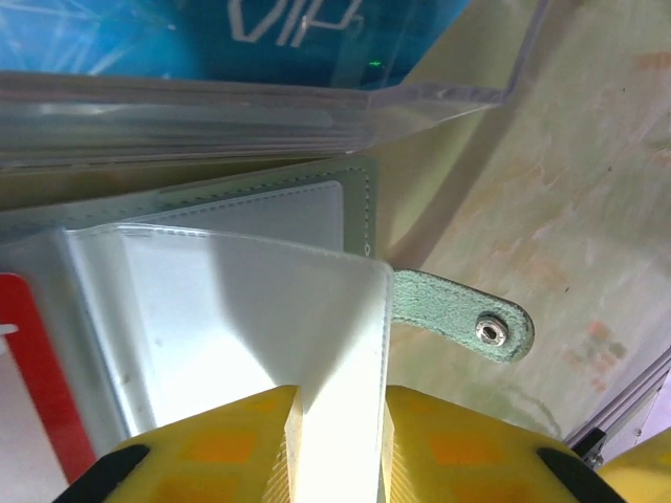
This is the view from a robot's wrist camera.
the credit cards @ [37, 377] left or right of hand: Left.
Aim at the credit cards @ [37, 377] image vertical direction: Up.
